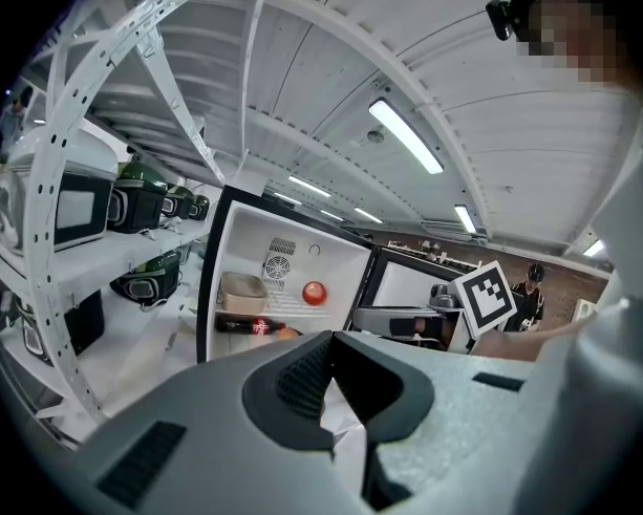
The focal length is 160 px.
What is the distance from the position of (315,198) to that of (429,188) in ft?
9.25

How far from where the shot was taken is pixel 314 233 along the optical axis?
352mm

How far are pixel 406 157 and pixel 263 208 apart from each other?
8.722 feet

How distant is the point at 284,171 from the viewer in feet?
12.99

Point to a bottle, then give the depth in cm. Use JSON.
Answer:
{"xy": [250, 326], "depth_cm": 47.9}

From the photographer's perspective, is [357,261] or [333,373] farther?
[357,261]

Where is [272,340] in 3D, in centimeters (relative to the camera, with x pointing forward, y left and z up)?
(50.6, 17.3, -28.9)

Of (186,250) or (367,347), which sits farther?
(186,250)

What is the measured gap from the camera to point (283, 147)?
2.87m

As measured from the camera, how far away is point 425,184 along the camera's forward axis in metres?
2.44

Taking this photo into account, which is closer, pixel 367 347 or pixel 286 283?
pixel 367 347

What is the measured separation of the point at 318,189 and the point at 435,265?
12.991ft

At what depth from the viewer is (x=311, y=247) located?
23.10 inches

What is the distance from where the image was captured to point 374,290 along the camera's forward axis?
41.4cm

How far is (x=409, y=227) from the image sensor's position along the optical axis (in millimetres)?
4178

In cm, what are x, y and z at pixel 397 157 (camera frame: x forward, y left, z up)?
(211.8, -119.4, 159.6)

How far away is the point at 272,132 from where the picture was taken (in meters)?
2.42

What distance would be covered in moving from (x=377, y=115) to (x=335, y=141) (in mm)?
1338
